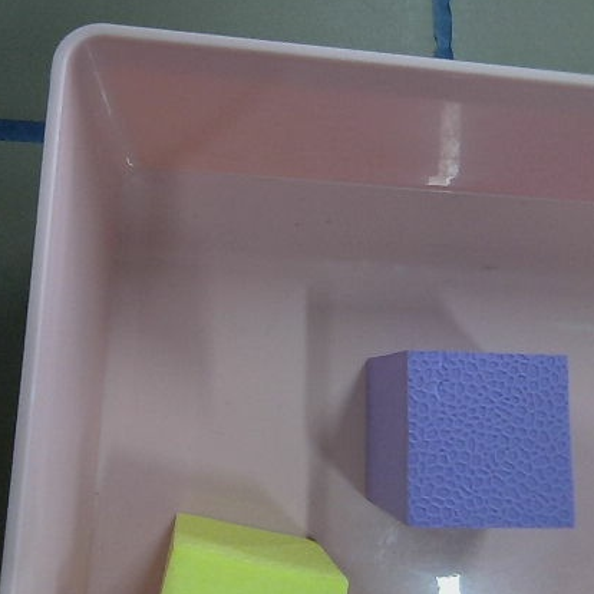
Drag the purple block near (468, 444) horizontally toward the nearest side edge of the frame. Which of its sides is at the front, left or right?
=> right
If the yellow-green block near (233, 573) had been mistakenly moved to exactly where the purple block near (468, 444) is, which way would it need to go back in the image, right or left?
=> left
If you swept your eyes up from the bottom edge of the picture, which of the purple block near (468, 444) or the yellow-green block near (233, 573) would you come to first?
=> the yellow-green block
